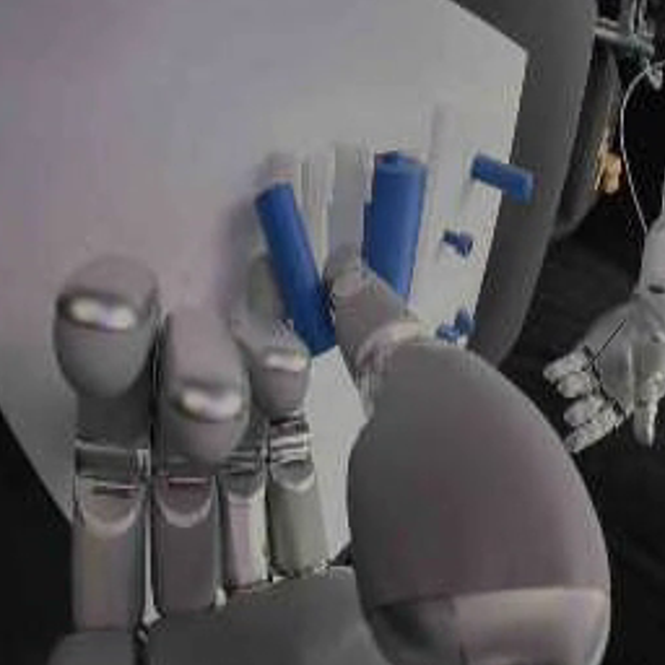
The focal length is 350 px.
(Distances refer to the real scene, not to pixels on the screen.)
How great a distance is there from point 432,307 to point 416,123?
4.83 inches

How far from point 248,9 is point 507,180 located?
18.5 cm

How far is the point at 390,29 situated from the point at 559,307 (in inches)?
80.68

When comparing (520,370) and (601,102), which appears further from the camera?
(520,370)

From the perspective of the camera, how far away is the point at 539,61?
28.8cm

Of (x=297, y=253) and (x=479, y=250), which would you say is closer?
(x=297, y=253)

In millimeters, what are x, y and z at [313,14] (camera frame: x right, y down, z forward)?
(-7, -97, 112)

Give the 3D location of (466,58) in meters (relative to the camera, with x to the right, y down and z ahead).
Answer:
(0.084, -0.140, 0.189)

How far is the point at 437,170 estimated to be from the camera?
7.88 inches

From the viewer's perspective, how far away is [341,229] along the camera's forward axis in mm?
166

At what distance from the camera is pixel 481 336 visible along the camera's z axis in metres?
0.463

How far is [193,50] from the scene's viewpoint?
0.090 meters

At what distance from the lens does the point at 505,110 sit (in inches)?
10.00

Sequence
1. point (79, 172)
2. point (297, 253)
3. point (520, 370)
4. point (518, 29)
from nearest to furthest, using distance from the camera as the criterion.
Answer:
point (79, 172) → point (297, 253) → point (518, 29) → point (520, 370)

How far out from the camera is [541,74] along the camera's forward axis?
0.304 metres

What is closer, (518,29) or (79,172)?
(79,172)

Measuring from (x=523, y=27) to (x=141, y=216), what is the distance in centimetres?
32.7

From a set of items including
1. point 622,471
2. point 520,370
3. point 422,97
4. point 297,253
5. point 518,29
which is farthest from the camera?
point 520,370

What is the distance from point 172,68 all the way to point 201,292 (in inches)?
2.48

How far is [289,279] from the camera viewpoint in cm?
12.3

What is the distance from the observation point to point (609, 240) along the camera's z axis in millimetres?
2479

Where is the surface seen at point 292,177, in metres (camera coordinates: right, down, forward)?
(-0.015, -0.046, 0.125)

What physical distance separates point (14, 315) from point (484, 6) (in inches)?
11.32
